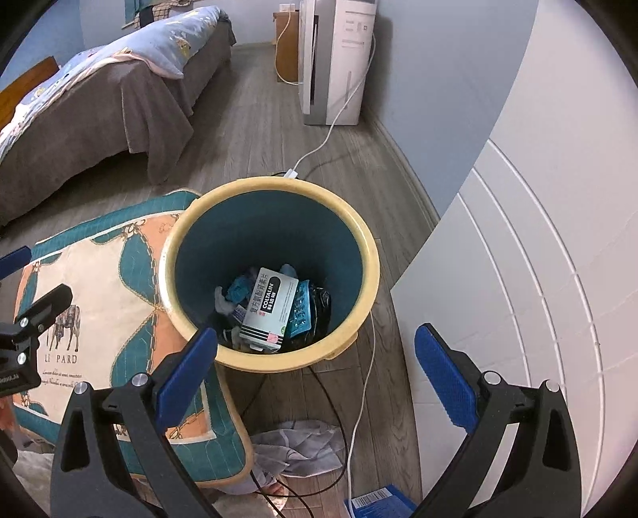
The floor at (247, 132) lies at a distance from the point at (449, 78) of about 30 inches.
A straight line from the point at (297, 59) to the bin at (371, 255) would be 57 inches long.
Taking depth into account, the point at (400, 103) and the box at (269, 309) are 29 inches apart.
